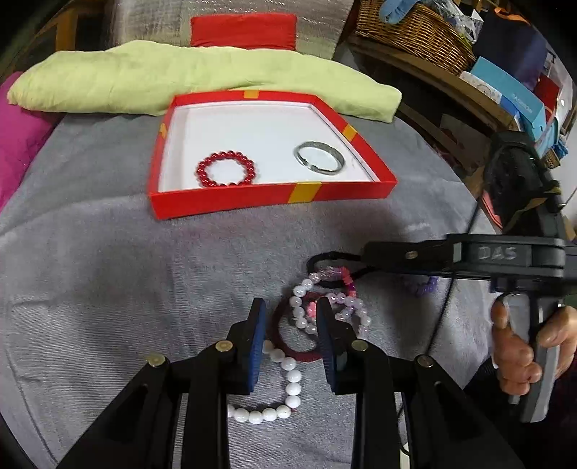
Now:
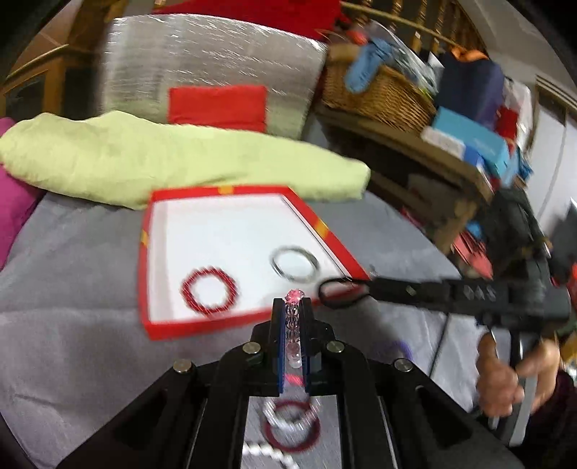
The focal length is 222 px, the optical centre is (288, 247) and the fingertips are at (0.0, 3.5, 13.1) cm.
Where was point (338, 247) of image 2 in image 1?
[366, 151]
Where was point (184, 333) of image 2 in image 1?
[193, 208]
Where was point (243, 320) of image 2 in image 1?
[260, 195]
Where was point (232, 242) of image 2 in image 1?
[255, 134]
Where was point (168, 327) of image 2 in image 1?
[177, 197]
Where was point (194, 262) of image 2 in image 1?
[213, 148]
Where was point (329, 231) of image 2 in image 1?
[358, 134]
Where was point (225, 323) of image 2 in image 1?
[240, 195]
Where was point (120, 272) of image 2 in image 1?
[134, 164]
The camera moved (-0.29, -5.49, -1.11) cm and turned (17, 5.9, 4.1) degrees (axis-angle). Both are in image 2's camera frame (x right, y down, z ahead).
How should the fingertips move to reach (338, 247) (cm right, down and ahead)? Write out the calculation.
Same point in image 1: (366, 151)
Lens distortion: too large to triangulate
Depth by eye ≈ 32.6 cm
Right of the camera ≈ 7.5 cm
Down from the camera ≈ 0.0 cm
From the fingertips = (right, down, depth) - fingertips = (7.5, 0.0, 32.6) - (0.0, 3.5, 13.1) = (7.5, -3.5, 19.5) cm
Is that point where the fingertips would close? no
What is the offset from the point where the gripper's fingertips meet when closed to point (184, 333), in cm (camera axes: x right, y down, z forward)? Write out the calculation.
Same point in image 1: (193, 208)
Lens distortion: too large to triangulate
Depth by eye ≈ 17.7 cm
Right of the camera ≈ -9.6 cm
Down from the camera ≈ 7.9 cm
From the fingertips = (right, down, depth) - fingertips = (-9.6, 7.9, 17.7) - (0.0, 3.5, 13.1) = (-9.6, 4.4, 4.6) cm
Is that point where the fingertips would close? no
